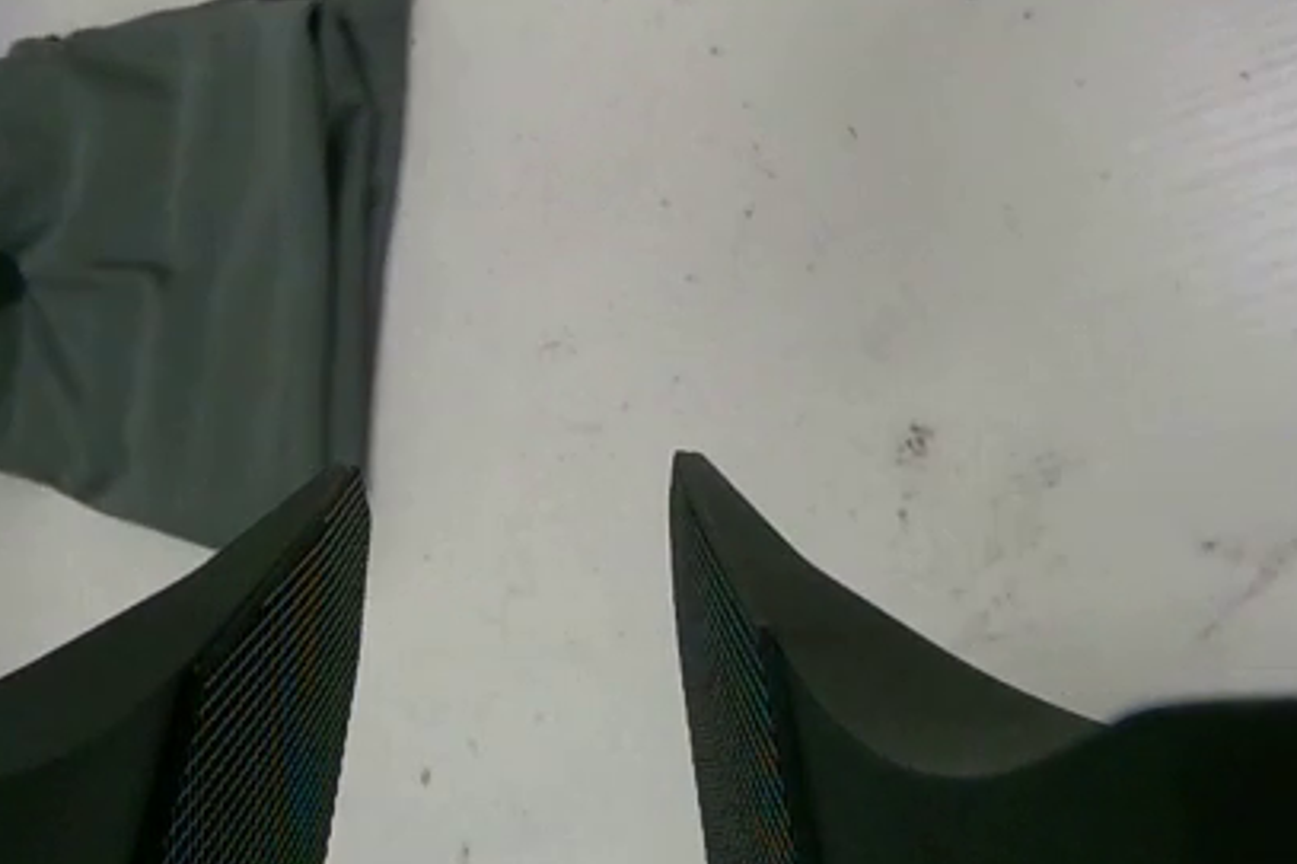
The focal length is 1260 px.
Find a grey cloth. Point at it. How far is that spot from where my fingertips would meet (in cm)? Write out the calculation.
Where the fingertips would meet: pixel (514, 486), depth ~ 14.9 cm
Grey cloth: pixel (186, 167), depth ~ 48.7 cm
Ahead = object depth - fingertip depth = 48.7 - 14.9 = 33.8 cm
Right of the fingertips ~ -13.9 cm
Down from the fingertips ~ -8.0 cm
Distance = sqrt(ahead**2 + right**2 + down**2) = sqrt(33.8**2 + (-13.9)**2 + (-8.0)**2) = 37.4 cm
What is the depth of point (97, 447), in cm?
52.0
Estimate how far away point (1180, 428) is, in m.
0.268
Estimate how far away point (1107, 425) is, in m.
0.278
